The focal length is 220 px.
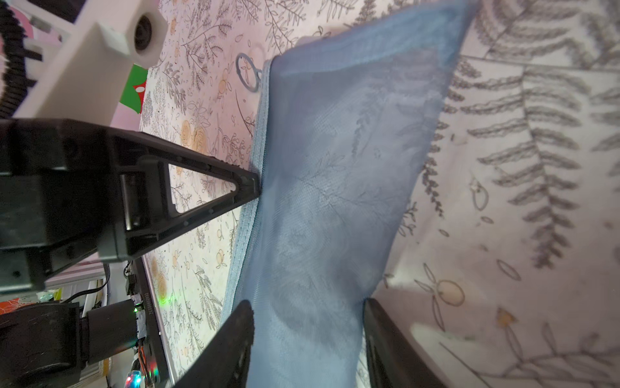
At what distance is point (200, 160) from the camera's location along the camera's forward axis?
0.387 feet

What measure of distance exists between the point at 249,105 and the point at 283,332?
0.147 meters

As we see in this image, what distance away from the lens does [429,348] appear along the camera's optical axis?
8.3 centimetres

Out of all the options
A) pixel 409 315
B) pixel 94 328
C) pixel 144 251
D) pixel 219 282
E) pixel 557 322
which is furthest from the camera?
pixel 94 328

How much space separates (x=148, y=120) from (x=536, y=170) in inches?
17.54

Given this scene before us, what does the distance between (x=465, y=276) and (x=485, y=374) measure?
1.16 inches

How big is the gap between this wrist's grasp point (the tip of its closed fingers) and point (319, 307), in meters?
0.024

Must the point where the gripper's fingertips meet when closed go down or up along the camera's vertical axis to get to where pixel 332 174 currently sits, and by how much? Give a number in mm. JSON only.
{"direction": "up", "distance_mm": 58}

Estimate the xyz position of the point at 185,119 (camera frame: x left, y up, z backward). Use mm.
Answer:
(136, 75, -246)

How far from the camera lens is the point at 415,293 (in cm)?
8.7

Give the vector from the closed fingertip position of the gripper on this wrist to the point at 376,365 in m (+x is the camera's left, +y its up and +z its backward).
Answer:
(-0.026, -0.011, 0.013)

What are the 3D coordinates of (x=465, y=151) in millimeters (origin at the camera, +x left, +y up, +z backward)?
(-56, 13, -76)

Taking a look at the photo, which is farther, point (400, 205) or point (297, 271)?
point (297, 271)

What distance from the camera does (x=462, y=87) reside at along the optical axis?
0.252ft

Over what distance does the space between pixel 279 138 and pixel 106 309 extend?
34.3 cm

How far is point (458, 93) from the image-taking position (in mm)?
78

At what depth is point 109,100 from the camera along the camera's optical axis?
3.76 inches

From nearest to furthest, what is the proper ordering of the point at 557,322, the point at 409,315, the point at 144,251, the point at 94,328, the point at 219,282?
the point at 557,322 → the point at 409,315 → the point at 144,251 → the point at 219,282 → the point at 94,328

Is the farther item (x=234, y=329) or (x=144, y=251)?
(x=144, y=251)

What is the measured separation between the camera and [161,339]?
0.294m

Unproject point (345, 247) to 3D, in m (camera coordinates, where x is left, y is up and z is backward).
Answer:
(-0.019, -0.026, -0.107)

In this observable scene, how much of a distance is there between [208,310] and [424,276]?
19.8 cm

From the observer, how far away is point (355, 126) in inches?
4.07

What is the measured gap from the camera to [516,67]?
2.67 inches

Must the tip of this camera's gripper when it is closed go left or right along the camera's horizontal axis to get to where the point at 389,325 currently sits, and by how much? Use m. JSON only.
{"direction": "right", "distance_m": 0.029}

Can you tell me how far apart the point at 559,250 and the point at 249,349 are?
111 millimetres

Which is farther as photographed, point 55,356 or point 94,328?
point 94,328
